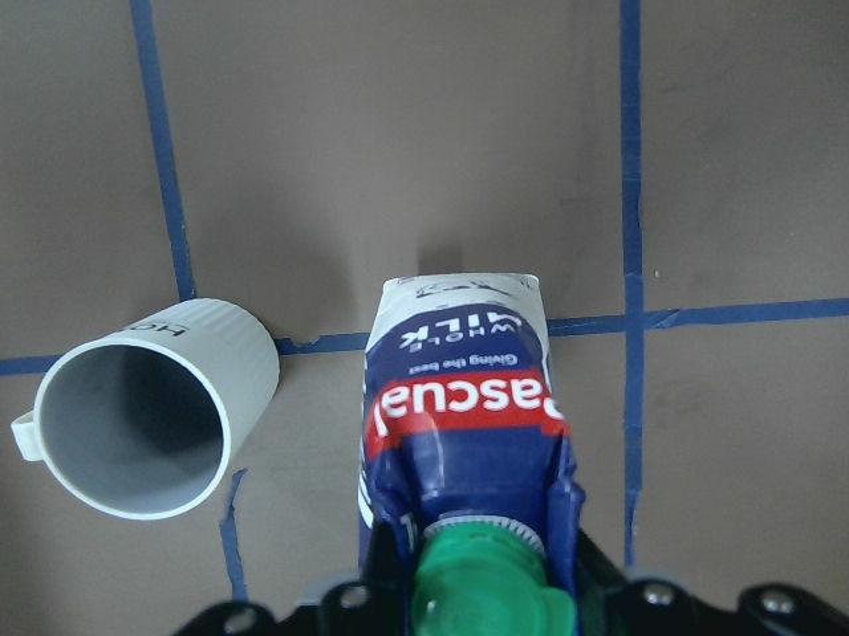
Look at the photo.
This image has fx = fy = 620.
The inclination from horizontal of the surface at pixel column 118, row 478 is 89°.
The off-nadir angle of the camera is 14°.
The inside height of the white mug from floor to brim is 0.097 m.
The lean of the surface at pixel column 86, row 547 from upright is 90°.
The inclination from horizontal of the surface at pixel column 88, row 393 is 89°.
